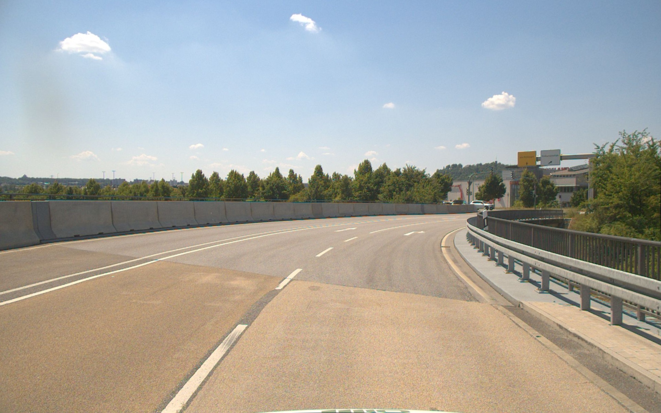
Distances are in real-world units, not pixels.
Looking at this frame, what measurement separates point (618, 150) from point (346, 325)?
6502 cm

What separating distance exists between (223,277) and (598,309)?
22.3 ft

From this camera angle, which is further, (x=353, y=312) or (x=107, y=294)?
(x=107, y=294)

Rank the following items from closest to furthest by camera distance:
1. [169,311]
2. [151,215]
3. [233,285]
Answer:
[169,311] < [233,285] < [151,215]

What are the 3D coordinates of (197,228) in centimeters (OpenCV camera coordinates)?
(-653, 114, 2626)

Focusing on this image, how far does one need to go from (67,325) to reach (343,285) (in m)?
5.14

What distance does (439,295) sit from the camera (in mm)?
9783

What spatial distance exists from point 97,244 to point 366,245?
8.94 metres

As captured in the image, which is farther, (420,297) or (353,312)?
(420,297)

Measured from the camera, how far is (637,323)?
702cm

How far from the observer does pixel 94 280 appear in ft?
33.2

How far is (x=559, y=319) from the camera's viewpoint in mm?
7325

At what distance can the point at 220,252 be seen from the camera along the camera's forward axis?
52.9 feet

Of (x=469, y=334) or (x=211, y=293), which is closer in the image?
(x=469, y=334)

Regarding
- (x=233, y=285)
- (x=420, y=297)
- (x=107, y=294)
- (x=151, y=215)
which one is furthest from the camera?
(x=151, y=215)

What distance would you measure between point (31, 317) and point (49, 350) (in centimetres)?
179

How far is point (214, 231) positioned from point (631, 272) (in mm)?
19513

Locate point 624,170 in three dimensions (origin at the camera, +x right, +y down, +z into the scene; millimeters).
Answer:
(29223, -3135, 56298)

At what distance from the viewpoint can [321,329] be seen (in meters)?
6.82

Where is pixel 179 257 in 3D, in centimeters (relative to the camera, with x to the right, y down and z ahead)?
(-402, 134, 1432)

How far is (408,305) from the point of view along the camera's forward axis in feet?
28.3

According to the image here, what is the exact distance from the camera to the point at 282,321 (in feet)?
23.9

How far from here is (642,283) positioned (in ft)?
20.0
